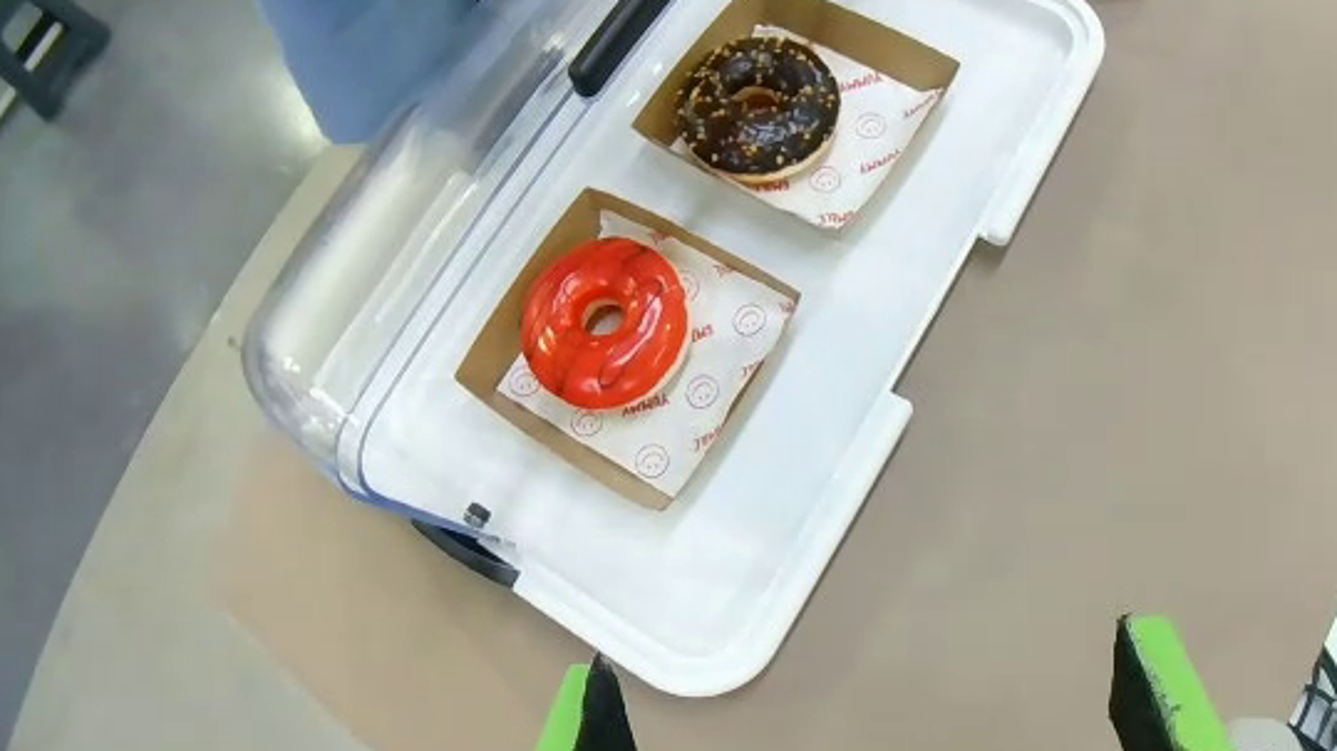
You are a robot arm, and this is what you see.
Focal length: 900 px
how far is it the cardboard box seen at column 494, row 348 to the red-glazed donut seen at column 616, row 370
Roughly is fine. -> 8 cm
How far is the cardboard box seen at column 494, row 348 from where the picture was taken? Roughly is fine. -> 46 cm
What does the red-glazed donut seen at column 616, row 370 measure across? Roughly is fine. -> 9 cm
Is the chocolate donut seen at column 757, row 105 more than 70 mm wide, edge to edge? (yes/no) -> yes
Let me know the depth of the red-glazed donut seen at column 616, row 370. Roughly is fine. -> 44 cm
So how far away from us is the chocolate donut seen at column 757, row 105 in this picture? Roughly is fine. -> 49 cm
